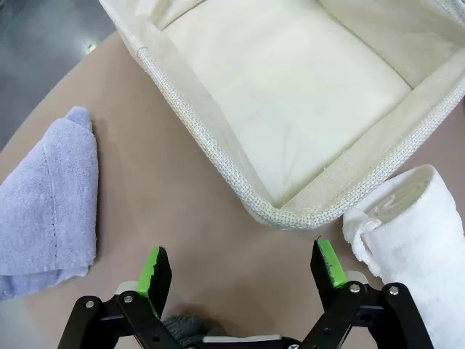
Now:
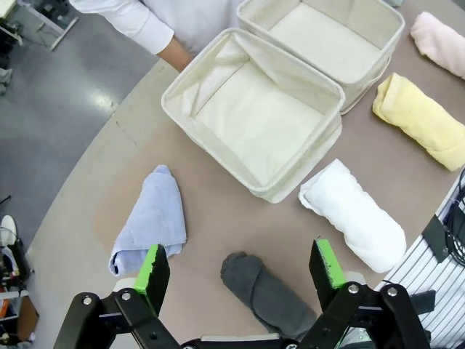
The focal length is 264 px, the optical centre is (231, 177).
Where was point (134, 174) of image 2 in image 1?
[43, 120]
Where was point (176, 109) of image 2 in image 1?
[124, 3]
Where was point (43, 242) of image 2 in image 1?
out of view
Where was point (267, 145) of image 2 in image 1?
[289, 106]
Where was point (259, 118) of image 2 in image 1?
[283, 53]
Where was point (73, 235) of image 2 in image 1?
hidden
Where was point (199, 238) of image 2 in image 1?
[119, 260]
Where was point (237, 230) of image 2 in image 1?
[192, 265]
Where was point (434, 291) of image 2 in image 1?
out of view
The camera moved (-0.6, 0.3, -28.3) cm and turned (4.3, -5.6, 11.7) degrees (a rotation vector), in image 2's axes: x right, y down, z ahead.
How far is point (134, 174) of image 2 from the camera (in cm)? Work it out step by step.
Same point in image 1: (43, 120)
Lens distortion: too large to triangulate
Depth ≈ 61.0 cm
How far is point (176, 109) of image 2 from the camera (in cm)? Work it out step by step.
Same point in image 1: (124, 3)
Lens distortion: too large to triangulate
Depth ≈ 50.9 cm
